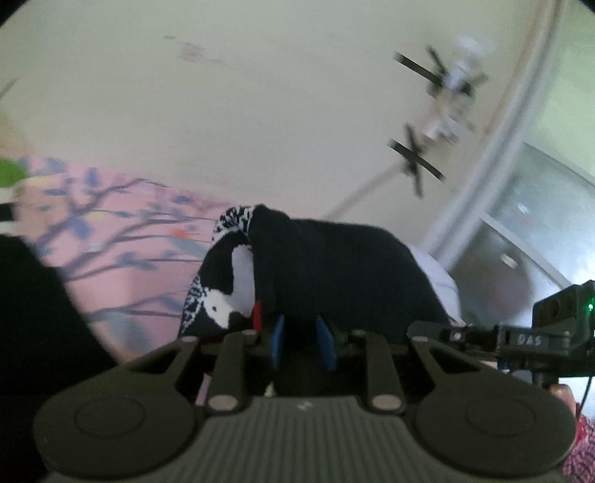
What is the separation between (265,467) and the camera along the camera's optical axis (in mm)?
41

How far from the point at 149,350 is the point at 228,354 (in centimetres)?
11.8

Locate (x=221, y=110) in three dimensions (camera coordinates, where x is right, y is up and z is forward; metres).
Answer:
(-0.118, 0.216, 0.353)

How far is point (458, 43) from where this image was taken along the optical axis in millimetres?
363

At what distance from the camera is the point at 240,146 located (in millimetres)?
402

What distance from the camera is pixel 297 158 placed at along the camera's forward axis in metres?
0.46

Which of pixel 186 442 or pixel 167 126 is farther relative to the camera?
pixel 167 126

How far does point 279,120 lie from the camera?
40.2 cm

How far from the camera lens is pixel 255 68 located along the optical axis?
1.092 feet

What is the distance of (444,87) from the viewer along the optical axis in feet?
1.53

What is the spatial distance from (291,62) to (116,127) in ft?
0.90

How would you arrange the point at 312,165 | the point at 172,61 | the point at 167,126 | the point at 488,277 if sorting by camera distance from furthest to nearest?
the point at 488,277, the point at 312,165, the point at 167,126, the point at 172,61

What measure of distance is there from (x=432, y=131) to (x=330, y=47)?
0.960 feet

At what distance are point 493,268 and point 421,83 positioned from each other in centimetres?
50.0

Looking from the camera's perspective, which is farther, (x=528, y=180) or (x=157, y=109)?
(x=528, y=180)

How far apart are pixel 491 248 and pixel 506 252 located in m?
0.05

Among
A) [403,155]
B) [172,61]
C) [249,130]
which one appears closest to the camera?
[172,61]

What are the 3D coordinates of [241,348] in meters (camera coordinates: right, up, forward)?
(-0.020, -0.029, 0.086)

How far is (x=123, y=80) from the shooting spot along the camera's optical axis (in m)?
0.26

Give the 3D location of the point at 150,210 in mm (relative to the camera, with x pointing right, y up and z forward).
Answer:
(-197, 64, 321)

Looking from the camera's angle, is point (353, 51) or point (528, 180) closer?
point (353, 51)

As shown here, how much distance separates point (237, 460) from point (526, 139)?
35.60 inches

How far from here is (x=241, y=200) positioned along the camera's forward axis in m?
0.46
